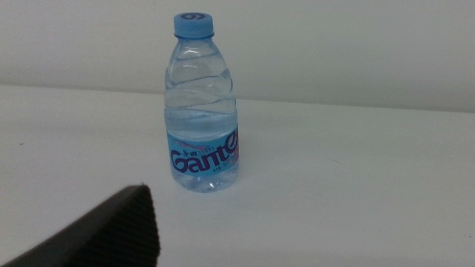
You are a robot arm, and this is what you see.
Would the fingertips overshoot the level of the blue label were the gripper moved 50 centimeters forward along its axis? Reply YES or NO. YES
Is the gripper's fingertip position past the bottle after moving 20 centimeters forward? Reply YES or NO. NO
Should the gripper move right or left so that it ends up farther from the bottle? right
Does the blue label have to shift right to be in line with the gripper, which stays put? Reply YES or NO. YES
